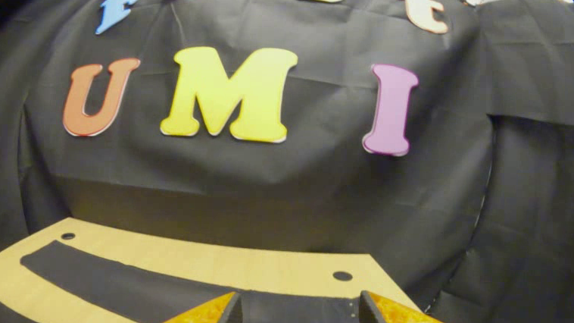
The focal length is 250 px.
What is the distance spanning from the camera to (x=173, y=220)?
0.66 metres

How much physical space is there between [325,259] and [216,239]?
339 millimetres

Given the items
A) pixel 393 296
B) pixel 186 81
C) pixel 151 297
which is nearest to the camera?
pixel 151 297

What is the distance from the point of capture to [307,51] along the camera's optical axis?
666 millimetres

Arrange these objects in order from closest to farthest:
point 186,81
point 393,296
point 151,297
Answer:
point 151,297 → point 393,296 → point 186,81

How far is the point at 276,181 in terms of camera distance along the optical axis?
65.2cm

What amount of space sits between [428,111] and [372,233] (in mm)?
511

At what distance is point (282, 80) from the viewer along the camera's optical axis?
65.1 cm

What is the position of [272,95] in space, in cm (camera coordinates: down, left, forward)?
(-20.9, 4.0, 65.0)

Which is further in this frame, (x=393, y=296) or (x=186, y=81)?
(x=186, y=81)

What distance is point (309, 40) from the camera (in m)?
0.67

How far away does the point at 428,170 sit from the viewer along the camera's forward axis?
722 millimetres

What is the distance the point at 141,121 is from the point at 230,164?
32.4 cm

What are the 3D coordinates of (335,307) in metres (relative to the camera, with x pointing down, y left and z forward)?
(0.334, -0.097, 0.405)

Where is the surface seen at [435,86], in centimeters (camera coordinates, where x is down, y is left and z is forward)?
(-31.9, -50.8, 70.1)

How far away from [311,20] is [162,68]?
494mm

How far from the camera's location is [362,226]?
72.6cm

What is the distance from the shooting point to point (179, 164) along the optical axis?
63.7 cm

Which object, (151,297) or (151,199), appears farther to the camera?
(151,199)

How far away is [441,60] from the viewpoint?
27.05 inches

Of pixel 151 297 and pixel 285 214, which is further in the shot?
pixel 285 214

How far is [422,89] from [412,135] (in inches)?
7.55

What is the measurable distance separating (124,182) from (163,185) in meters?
0.14
